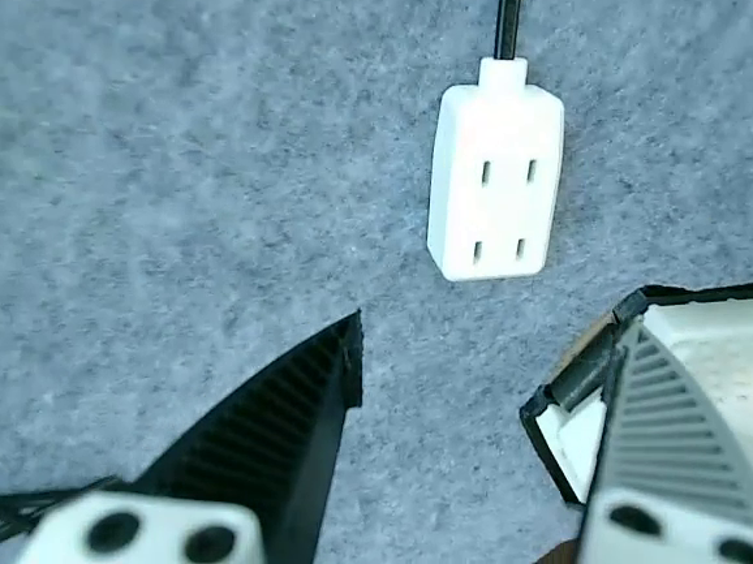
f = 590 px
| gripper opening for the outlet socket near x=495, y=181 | 3.2 cm |
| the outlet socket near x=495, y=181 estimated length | 5.6 cm |
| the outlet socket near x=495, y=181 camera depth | 14.5 cm |
